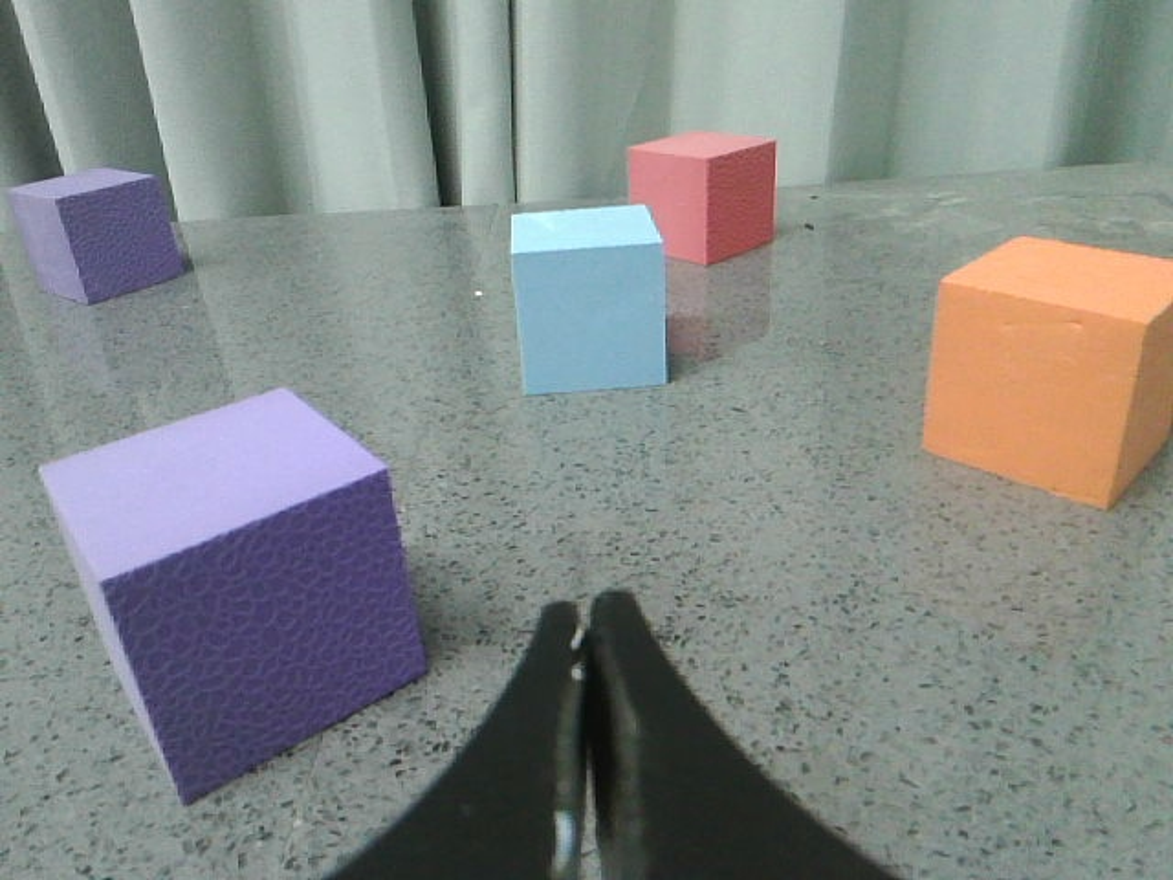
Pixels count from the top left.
If the pink cube seen at (706, 182) were spun around to face directly toward the orange cube seen at (1049, 395), which side of the picture would it be facing, left or right?
(1) left
(2) right
(2) right
If an object sitting exactly at the photo's centre swapped places with the orange cube seen at (1049, 395), which way would that object move, right or left?
(1) left
(2) right
(2) right
